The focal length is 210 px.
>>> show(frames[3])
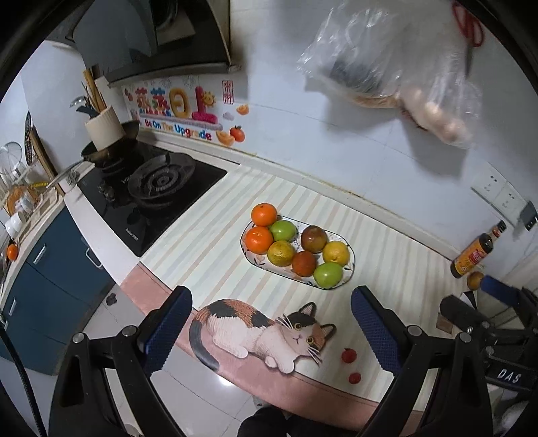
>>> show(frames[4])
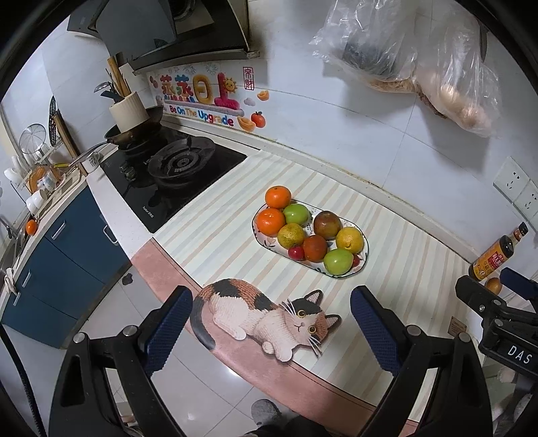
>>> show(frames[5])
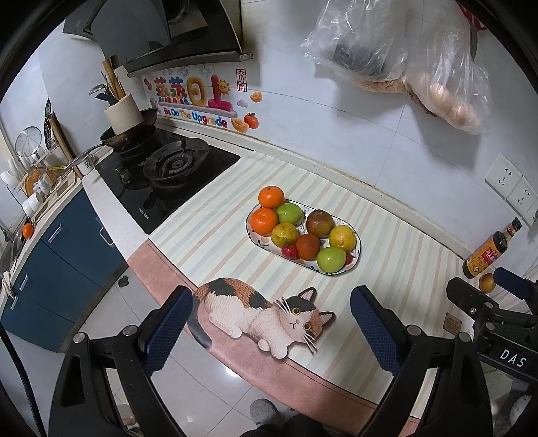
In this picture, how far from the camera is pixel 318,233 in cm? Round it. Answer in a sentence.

By my estimate, pixel 318,233 is 45 cm from the camera.

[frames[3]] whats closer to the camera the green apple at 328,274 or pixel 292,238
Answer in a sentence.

Between the green apple at 328,274 and pixel 292,238, the lens is nearest to the green apple at 328,274.

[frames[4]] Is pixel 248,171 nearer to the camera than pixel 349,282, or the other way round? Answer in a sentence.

Comparing pixel 349,282 and pixel 248,171, the smaller distance from the camera belongs to pixel 349,282.

